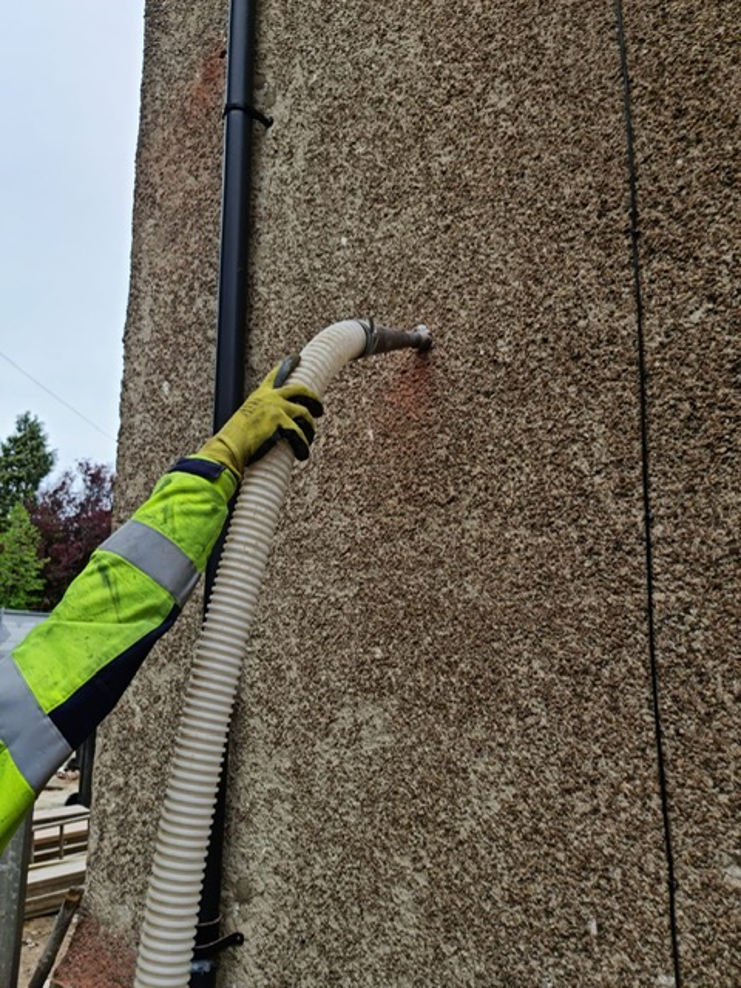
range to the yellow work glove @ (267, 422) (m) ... 1.46
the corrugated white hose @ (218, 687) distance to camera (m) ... 1.41
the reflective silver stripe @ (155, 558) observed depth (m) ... 1.32
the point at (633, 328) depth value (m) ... 1.43
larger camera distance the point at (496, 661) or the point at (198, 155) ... point at (198, 155)
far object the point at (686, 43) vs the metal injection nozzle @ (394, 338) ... metal injection nozzle @ (394, 338)
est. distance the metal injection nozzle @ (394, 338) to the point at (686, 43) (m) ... 0.60
